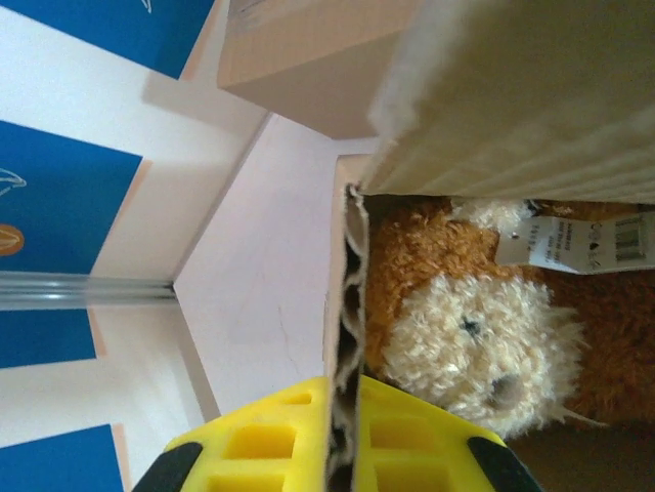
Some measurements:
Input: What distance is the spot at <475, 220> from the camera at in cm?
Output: 17.3 cm.
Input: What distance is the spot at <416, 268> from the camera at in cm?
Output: 16.9 cm.
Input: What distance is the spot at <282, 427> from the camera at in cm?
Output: 7.1 cm.
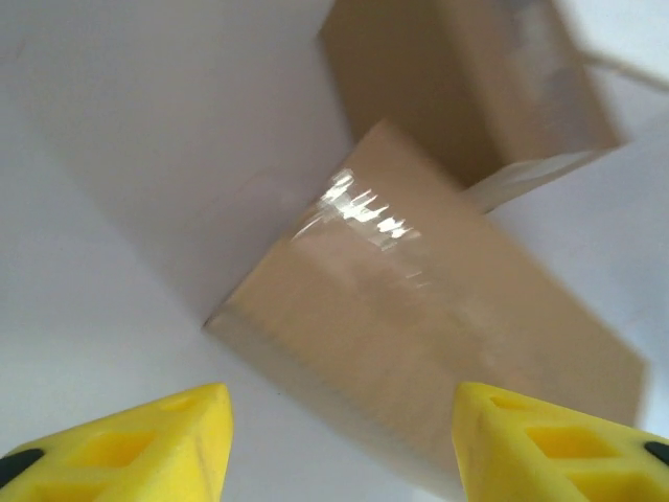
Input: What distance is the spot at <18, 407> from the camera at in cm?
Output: 27.1 cm.
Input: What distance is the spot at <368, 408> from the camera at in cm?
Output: 18.6 cm.
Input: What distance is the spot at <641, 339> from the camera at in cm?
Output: 51.0 cm.
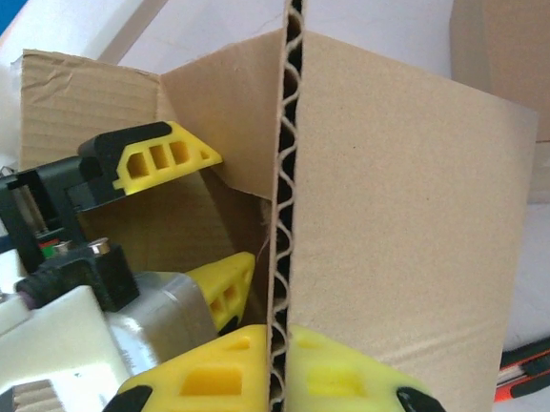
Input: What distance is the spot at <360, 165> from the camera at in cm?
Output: 12.9 cm.
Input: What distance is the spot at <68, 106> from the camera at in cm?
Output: 18.3 cm.
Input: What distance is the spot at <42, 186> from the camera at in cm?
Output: 14.5 cm.
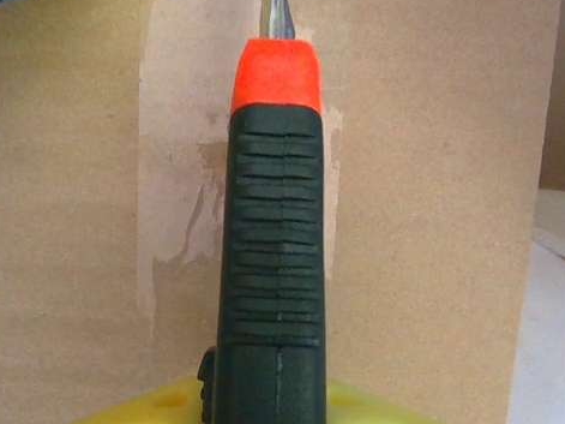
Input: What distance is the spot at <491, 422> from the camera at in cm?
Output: 12.0 cm.
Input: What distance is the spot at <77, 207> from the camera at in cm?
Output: 10.4 cm.
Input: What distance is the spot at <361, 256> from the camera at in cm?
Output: 11.2 cm.
